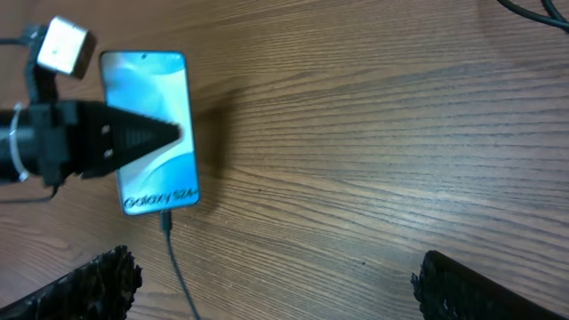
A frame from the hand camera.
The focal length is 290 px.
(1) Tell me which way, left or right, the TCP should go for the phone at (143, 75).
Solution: left
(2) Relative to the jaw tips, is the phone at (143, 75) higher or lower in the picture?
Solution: Higher
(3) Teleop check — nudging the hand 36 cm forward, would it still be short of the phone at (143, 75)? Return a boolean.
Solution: False
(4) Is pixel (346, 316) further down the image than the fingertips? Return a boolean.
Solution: True
